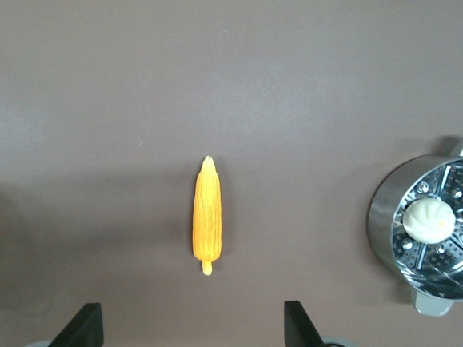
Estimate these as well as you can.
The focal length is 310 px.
| the corn located at (208, 199) forward distance from tips along the approach axis | 35 cm |
| vertical error from the tool axis to the corn located at (208, 199), wrist view | Up by 1 cm |
